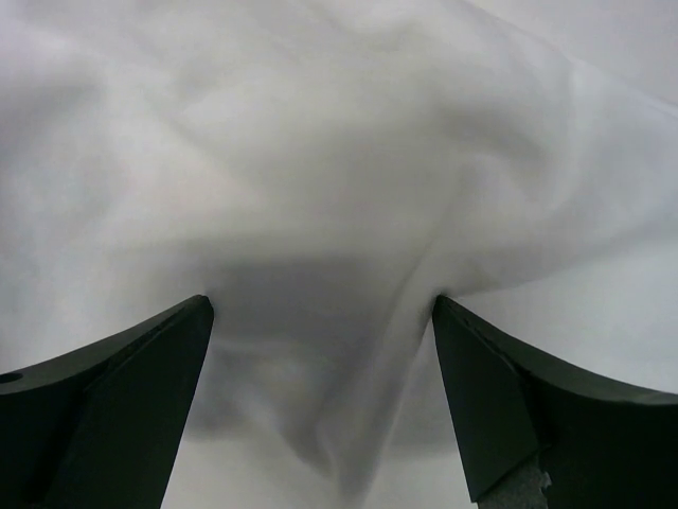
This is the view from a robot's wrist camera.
Of the two, pixel (49, 204) and pixel (172, 419), which is closest to the camera? pixel (172, 419)
Is it pixel (11, 298) or pixel (429, 481) that's closer to the camera? pixel (11, 298)
Of pixel (590, 469) and pixel (166, 40), which has the smaller depth? pixel (590, 469)
Estimate the distance between the camera and pixel (560, 95). Use inches. Leave out the unit. 5.3
